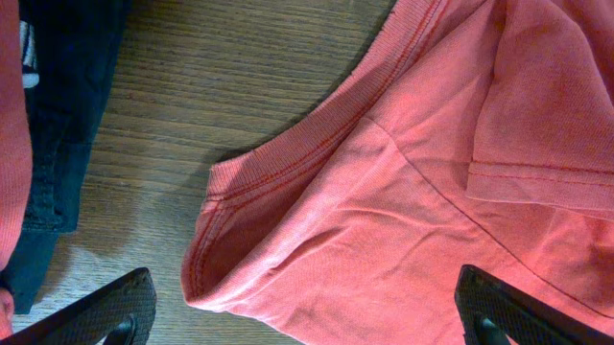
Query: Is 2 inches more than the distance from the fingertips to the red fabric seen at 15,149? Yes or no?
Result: No
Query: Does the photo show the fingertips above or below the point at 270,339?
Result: Above
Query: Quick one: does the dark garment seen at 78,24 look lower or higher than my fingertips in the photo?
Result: Higher
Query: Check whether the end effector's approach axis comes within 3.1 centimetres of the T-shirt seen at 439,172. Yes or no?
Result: No
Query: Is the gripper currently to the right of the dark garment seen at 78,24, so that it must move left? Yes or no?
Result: Yes
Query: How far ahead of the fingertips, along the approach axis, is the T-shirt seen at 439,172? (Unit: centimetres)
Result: 8 centimetres
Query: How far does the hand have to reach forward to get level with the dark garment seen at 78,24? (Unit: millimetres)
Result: 52 millimetres
